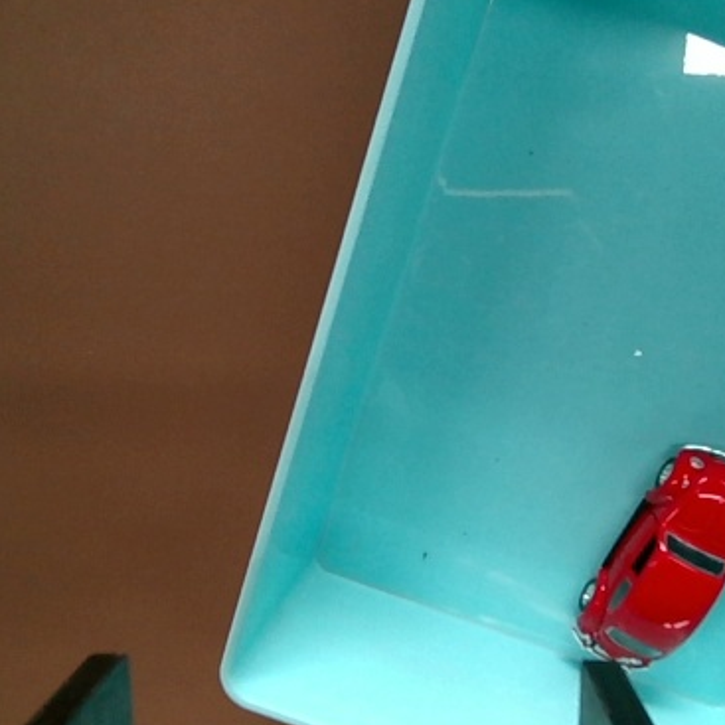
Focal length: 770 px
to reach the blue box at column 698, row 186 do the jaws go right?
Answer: yep
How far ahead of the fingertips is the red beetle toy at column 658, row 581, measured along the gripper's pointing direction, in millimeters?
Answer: 161 millimeters
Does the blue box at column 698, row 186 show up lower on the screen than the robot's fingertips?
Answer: nope
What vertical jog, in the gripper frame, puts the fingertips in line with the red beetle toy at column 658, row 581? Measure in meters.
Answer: 0.04 meters down
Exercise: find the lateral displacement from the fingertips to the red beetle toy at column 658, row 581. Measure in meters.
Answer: 0.12 meters right
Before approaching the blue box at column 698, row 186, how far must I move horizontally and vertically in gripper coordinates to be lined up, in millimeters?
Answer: 132 millimeters right; 129 millimeters up
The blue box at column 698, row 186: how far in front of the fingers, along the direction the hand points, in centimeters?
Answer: 17 centimeters
